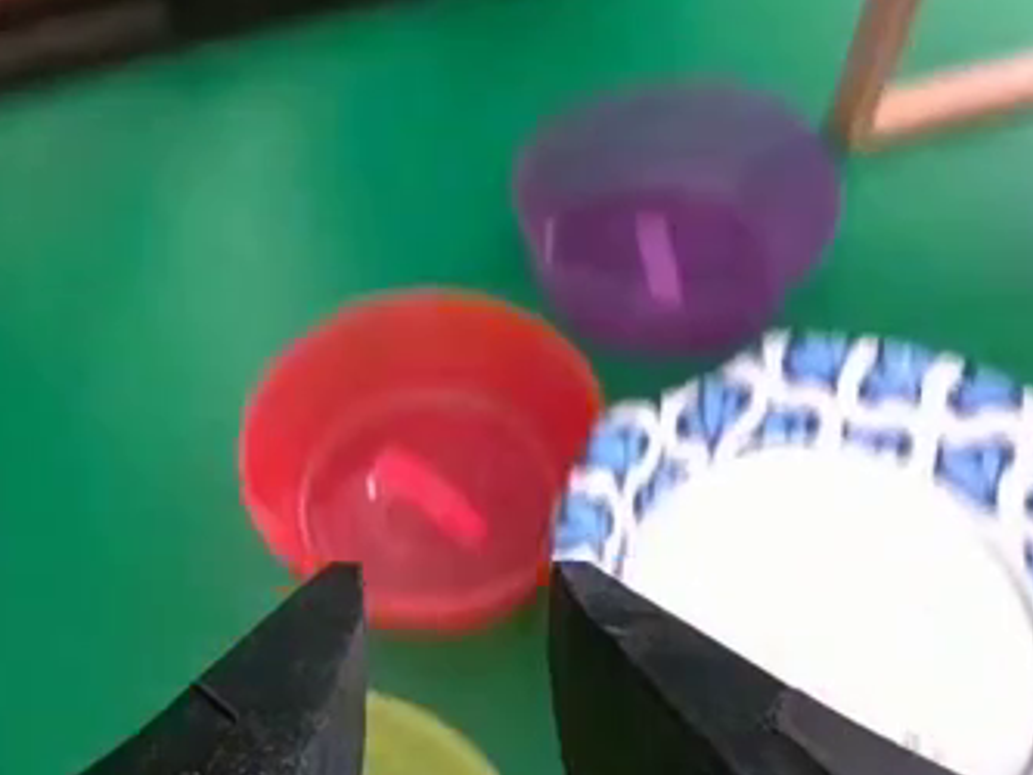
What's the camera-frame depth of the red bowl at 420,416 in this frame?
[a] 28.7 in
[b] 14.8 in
[b]

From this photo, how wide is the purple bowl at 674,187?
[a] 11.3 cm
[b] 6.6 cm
[a]

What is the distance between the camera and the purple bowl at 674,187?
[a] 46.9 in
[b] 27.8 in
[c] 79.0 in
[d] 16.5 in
[d]

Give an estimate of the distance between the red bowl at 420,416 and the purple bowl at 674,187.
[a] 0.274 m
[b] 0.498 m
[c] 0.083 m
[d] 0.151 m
[d]

